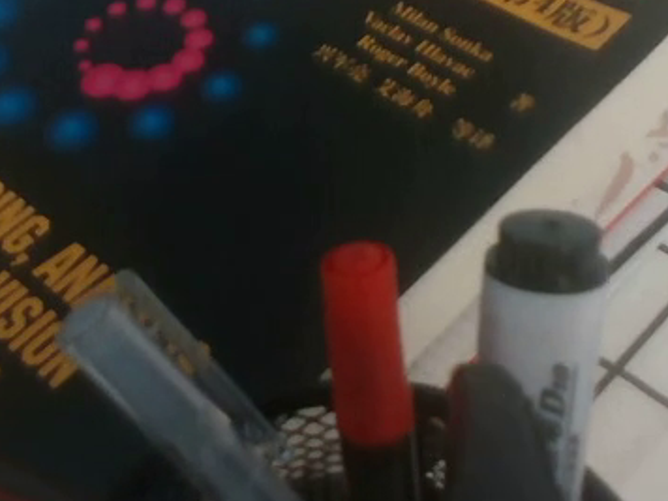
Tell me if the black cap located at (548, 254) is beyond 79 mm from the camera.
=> yes
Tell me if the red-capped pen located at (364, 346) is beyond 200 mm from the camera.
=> no
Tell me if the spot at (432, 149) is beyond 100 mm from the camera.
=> yes
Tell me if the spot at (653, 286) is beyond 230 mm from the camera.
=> yes
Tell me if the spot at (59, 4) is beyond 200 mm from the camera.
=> yes
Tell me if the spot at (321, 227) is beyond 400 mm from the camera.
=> no
